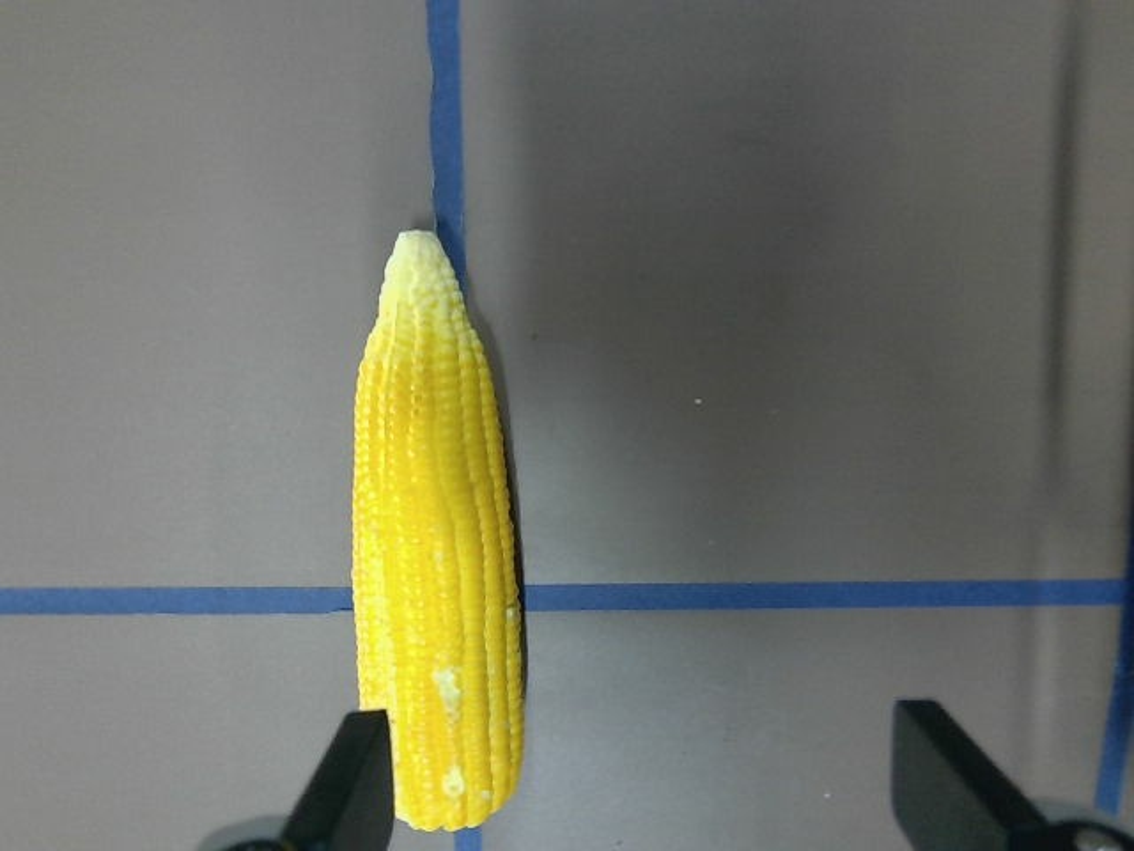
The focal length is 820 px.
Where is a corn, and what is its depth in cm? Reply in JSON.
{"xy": [434, 550], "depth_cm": 23.6}
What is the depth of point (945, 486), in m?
0.287
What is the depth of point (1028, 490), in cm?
28.8
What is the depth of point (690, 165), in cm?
26.4
